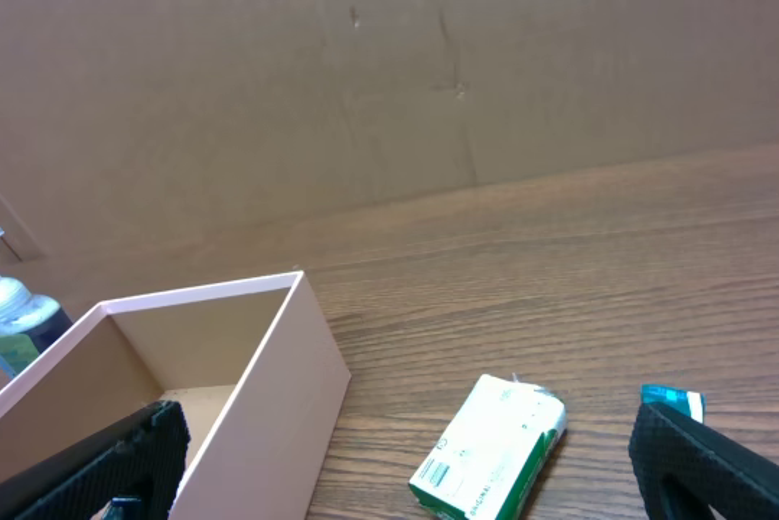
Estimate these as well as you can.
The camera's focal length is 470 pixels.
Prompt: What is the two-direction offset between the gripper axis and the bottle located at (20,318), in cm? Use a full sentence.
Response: To line the gripper up with the bottle located at (20,318) in its own frame, it should move 33.0 cm left and 14.1 cm down.

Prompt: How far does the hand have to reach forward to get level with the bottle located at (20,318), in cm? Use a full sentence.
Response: In the gripper's forward direction, the gap from the tips to the bottle located at (20,318) measures 26.7 cm.

